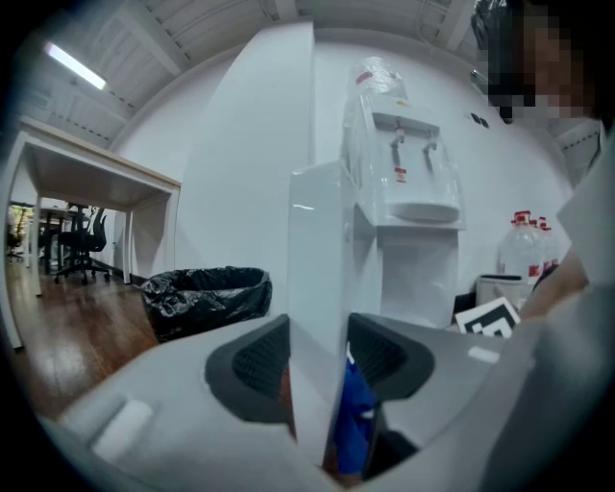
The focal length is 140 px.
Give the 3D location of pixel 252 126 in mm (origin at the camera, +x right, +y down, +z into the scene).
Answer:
(-217, -442, 427)

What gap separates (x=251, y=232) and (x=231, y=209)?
0.109 metres

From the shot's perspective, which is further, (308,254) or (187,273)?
(187,273)

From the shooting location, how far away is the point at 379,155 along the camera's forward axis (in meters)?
0.317

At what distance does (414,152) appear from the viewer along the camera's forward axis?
13.16 inches

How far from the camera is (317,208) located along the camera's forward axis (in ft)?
0.293

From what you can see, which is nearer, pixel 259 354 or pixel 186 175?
pixel 259 354

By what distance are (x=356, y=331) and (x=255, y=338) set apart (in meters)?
0.063

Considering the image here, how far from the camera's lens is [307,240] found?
3.60 inches

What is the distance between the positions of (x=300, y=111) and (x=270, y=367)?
642mm

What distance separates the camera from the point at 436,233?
0.323 meters

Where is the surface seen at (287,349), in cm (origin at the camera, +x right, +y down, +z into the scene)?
(-1.6, 7.4, 8.9)

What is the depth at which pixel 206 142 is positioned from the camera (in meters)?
0.450

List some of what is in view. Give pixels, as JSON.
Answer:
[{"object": "cloth", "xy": [357, 414]}, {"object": "water dispenser", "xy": [408, 184]}, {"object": "black bag", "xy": [207, 299]}]

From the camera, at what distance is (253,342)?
0.191 ft

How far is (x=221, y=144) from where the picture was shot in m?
0.440

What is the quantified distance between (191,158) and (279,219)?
1.671ft

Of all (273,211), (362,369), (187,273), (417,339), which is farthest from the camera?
(273,211)
